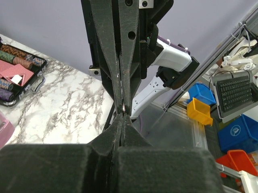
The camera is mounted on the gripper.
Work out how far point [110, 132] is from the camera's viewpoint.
Looks like 9.7 cm.
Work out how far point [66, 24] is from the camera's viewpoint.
Looks like 75.8 cm.
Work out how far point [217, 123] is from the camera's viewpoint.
Looks like 258.2 cm.
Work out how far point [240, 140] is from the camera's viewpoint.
Looks like 195.3 cm.
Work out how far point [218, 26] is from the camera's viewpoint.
Looks like 63.2 cm.
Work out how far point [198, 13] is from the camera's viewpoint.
Looks like 61.7 cm.
